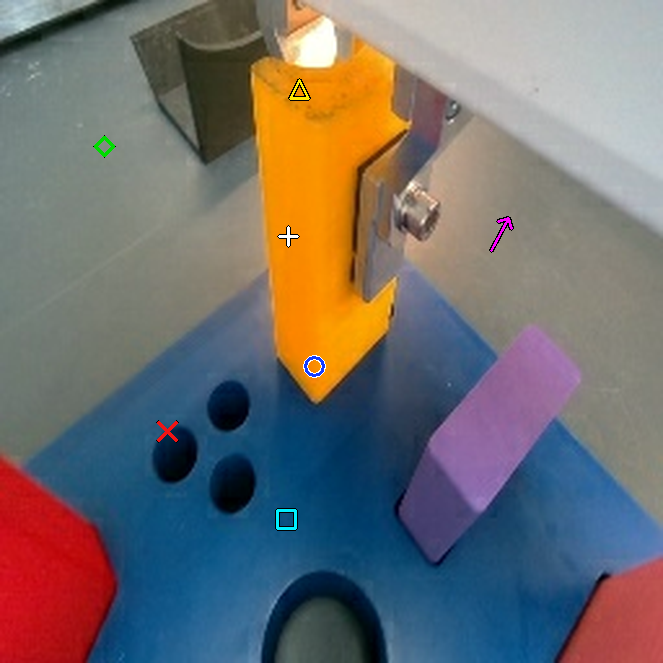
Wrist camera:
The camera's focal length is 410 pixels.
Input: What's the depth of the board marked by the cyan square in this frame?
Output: 15.8 cm
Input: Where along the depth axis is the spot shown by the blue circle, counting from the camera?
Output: 16.7 cm
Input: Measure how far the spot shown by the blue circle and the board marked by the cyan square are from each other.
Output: 4.6 cm
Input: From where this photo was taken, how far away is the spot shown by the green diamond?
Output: 33.0 cm
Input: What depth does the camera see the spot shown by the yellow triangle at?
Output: 11.1 cm
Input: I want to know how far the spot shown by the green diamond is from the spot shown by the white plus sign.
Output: 27.1 cm
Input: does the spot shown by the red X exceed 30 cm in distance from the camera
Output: no
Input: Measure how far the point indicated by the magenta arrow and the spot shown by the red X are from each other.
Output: 26.1 cm
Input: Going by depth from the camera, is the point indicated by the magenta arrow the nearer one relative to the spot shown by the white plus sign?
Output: no
